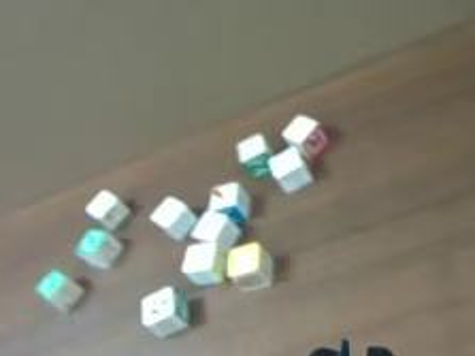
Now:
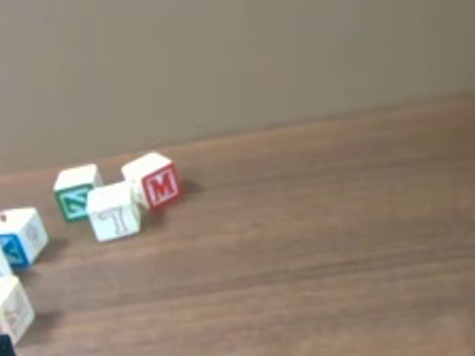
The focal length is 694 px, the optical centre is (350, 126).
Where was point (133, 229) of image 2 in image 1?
[308, 181]
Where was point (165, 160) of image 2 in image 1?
[312, 123]
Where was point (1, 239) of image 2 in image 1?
[225, 212]
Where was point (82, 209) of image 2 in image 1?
[263, 170]
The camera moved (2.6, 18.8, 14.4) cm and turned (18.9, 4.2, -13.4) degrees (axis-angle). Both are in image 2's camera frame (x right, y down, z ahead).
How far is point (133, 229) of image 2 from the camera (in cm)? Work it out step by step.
Same point in image 1: (308, 181)
Lens distortion: small
Without the rotation = (308, 181) rotated by (-18.9, -4.2, 13.4) degrees = (210, 407)
Disparity in y = 407 − 229 = 178 px
Pixels from centre = 407 − 126 = 281 px
Depth = (focal length × move down − pixels from centre × move ahead) / disparity = (694 × 18.8 − 281 × 14.4) / 178 = (13047.2 − 4046.4) / 178 = 9000.8 / 178 = 50.6 cm
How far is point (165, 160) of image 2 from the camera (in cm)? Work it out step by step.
Same point in image 1: (312, 123)
Lens distortion: small
Without the rotation = (312, 123) rotated by (-18.9, -4.2, 13.4) degrees = (231, 343)
Disparity in y = 343 − 160 = 183 px
Pixels from centre = 343 − 126 = 217 px
Depth = (focal length × move down − pixels from centre × move ahead) / disparity = (694 × 18.8 − 217 × 14.4) / 183 = (13047.2 − 3124.8) / 183 = 9922.4 / 183 = 54.2 cm
